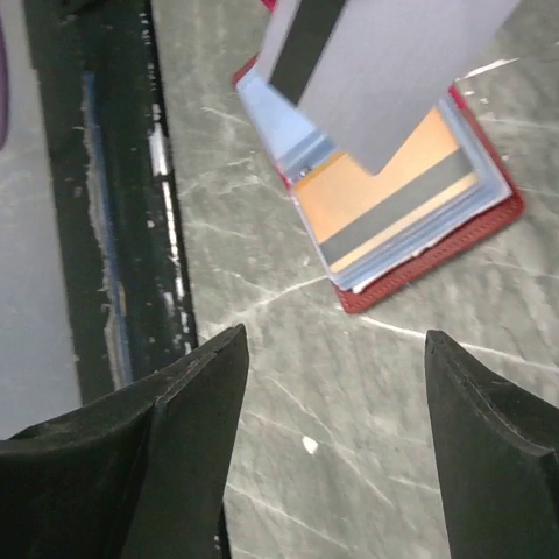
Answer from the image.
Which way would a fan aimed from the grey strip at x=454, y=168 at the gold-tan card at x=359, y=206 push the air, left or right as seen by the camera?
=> Left
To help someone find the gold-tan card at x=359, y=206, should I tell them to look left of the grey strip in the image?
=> Yes
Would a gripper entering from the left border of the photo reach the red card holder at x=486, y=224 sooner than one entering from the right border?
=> No
